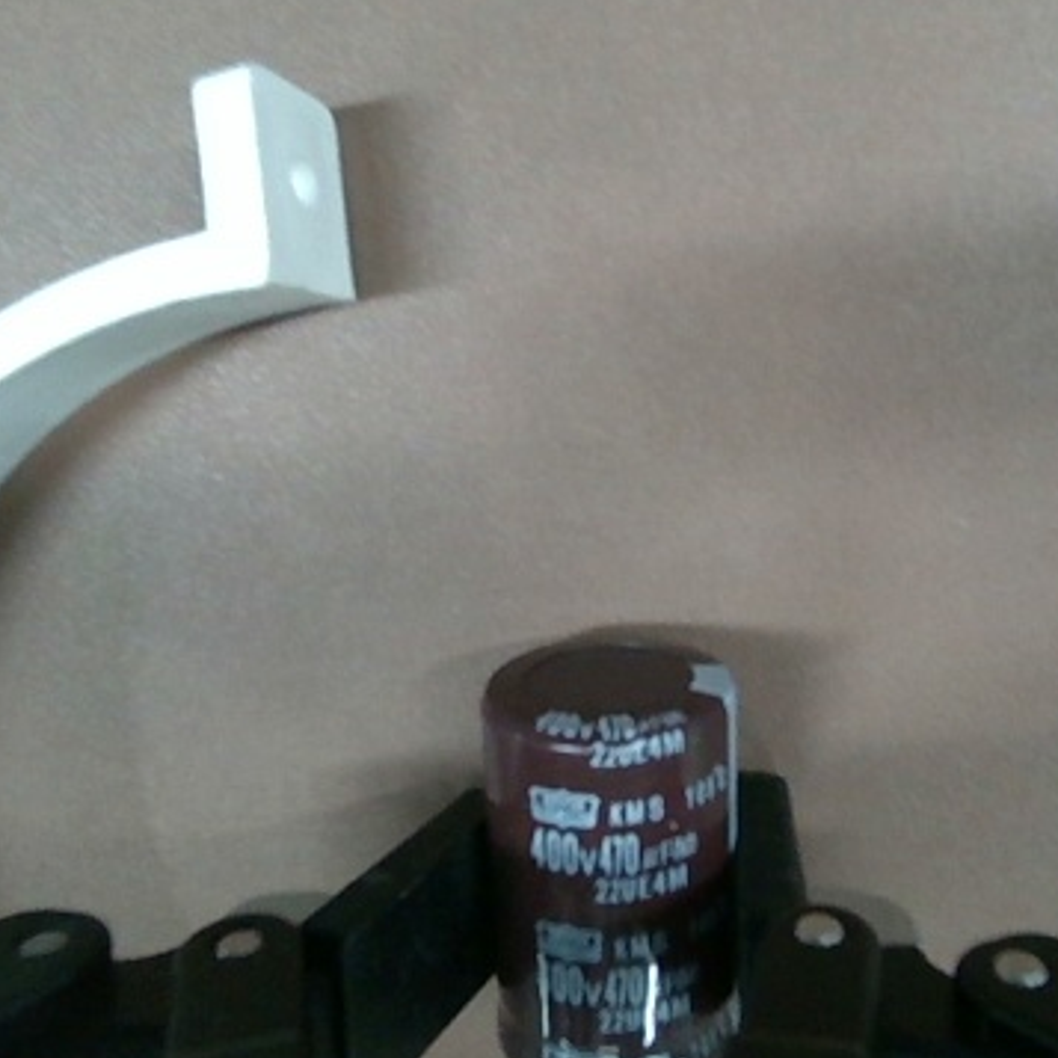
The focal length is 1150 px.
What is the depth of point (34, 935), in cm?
11.3
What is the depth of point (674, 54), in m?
0.146
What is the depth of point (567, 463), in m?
0.153
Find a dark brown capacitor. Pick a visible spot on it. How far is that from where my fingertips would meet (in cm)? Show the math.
Where the fingertips would meet: pixel (613, 879), depth ≈ 16.4 cm
Dark brown capacitor: pixel (606, 736), depth ≈ 11.9 cm
Forward = object depth - fingertip depth = 11.9 - 16.4 = -4.5 cm
Right of the fingertips ≈ 0.2 cm
Down from the fingertips ≈ -3.2 cm
Total distance = √(forward² + right² + down²) = √((-4.5)² + 0.2² + (-3.2)²) = 5.5 cm
